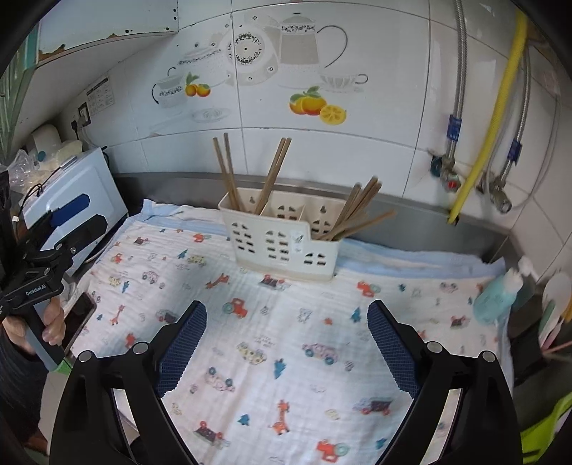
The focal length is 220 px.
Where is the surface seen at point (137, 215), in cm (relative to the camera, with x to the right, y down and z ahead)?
(-45.6, -8.4, 56.1)

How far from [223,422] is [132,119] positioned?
70.0 cm

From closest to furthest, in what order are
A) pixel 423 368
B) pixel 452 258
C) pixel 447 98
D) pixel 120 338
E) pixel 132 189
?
pixel 423 368
pixel 447 98
pixel 120 338
pixel 452 258
pixel 132 189

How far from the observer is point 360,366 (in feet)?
0.924

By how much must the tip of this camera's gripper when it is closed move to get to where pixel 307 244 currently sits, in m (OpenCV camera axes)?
(0.032, -0.035, 0.202)

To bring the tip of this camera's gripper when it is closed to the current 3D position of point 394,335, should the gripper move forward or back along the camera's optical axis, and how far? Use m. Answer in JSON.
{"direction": "back", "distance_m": 0.047}

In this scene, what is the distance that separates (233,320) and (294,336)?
0.104 meters

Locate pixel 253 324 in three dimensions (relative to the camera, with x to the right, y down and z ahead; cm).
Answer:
(-5.2, 13.2, 34.1)

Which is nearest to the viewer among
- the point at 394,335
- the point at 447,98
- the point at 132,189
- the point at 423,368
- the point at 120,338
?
the point at 423,368

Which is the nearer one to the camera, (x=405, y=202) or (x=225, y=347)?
(x=225, y=347)

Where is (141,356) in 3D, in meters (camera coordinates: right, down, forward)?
(-0.055, 0.043, 0.062)

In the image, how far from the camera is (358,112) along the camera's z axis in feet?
1.008

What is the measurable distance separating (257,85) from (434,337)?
1.782ft

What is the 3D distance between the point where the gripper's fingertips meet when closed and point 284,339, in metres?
0.223

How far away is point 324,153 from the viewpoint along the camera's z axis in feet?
1.253

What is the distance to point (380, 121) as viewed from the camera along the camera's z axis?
306 millimetres

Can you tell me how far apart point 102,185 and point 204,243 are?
382 mm

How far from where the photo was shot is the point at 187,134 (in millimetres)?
423

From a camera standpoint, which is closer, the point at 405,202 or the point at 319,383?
the point at 319,383

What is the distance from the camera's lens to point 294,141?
38.2cm

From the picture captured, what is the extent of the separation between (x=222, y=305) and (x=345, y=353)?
22.2cm

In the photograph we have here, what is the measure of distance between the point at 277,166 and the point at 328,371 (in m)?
0.317

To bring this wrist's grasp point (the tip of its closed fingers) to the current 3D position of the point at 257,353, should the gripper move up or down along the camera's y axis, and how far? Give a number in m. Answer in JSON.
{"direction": "down", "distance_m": 0.132}

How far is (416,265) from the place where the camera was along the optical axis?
0.410 meters

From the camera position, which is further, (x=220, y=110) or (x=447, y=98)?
(x=220, y=110)

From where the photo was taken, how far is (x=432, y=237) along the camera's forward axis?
0.397 meters

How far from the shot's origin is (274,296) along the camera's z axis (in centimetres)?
37.7
